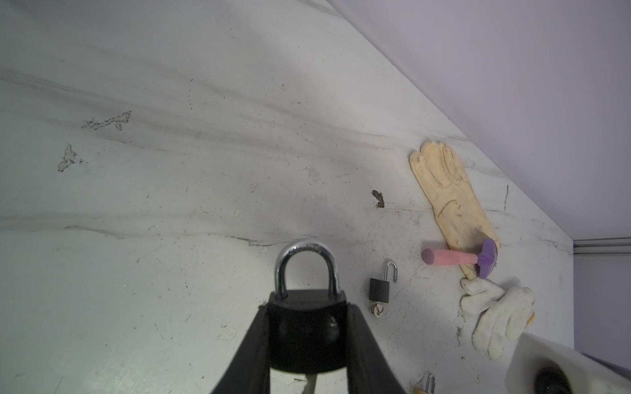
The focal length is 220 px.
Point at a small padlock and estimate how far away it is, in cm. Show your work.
Location: (380, 286)
Endpoints: (375, 301), (391, 260)
Apparent size = √((391 − 375)² + (301 − 260)²) = 44 px
True size ≈ 6.9 cm
Distance = focal length × true size ÷ apparent size = 220 × 6.9 ÷ 44 = 34.5 cm
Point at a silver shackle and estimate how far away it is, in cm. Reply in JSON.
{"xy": [314, 247], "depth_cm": 8.9}
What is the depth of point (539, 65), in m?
0.380
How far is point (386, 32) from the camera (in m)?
0.454
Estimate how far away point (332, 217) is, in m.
0.332
